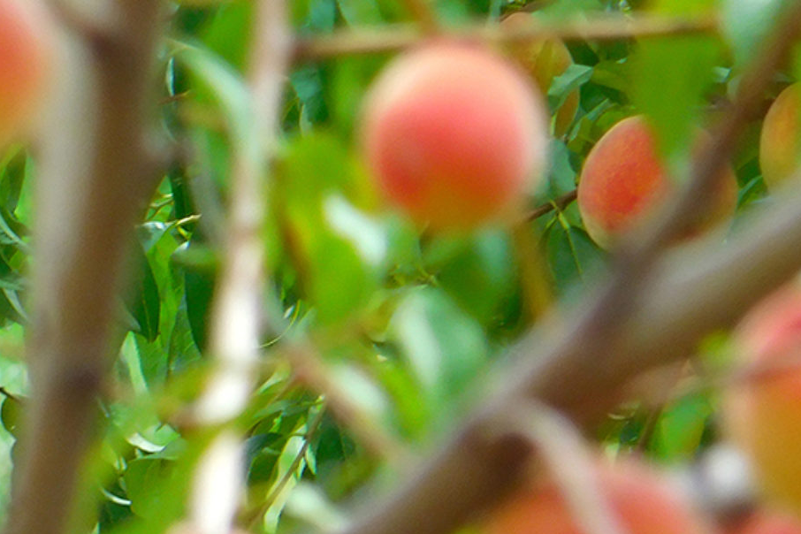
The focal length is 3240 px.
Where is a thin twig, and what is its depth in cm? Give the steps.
Position in the image: (504, 32)
Edge pixels: (295, 46), (716, 21)
Size in the image = sqrt((716 - 295)^2 + (46 - 21)^2) = 422 px
Actual size: about 12.7 cm
Distance = focal length * actual size / size in the image = 3240 * 12.7 / 422 = 97.5 cm
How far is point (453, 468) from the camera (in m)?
0.737
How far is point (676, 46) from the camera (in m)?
0.992
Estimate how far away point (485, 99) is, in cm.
97.1
